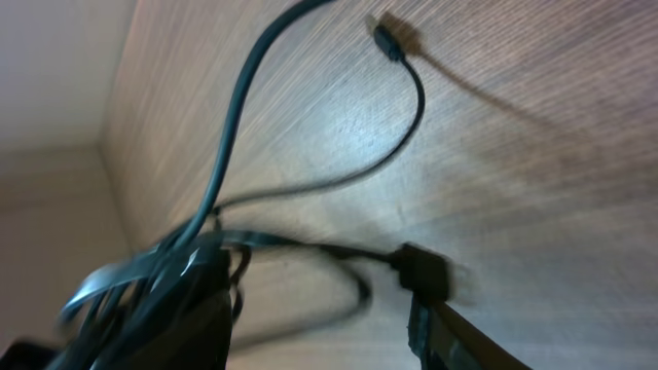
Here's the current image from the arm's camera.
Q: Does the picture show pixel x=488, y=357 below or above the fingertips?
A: Below.
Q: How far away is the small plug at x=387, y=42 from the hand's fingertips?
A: Approximately 0.159 m.
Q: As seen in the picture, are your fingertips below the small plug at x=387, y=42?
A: Yes.
